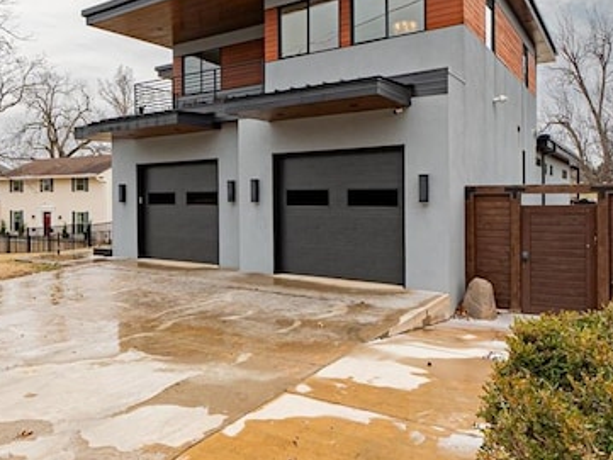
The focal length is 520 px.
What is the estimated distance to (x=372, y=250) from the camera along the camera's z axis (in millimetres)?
10815

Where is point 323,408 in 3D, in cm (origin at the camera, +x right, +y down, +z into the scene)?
(13, 156, 465)

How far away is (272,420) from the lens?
14.3 ft

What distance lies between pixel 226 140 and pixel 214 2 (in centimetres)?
331

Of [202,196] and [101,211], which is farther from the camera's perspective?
[101,211]

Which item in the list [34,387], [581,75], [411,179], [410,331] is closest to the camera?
[34,387]

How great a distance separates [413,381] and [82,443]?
3187mm

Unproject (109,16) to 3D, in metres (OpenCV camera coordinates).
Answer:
(-5.16, -5.60, 12.98)

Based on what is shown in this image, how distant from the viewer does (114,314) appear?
8316mm

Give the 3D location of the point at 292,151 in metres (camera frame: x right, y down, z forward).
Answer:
(-0.33, -1.74, 11.47)

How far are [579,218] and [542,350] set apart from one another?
688 cm

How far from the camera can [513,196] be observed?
10.1 metres

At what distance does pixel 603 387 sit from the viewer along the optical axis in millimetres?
2651

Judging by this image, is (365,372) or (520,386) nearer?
(520,386)

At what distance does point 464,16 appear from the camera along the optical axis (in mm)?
9835

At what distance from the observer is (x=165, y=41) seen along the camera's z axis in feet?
50.3

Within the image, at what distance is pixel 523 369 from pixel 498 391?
1.89 ft

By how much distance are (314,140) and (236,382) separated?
22.6 ft

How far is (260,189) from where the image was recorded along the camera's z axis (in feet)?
39.1

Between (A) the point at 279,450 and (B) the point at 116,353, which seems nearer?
(A) the point at 279,450

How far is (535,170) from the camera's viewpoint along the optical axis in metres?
18.8

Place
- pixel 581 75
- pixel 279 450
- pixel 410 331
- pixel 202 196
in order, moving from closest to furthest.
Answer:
pixel 279 450 → pixel 410 331 → pixel 202 196 → pixel 581 75

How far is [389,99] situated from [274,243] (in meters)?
4.31
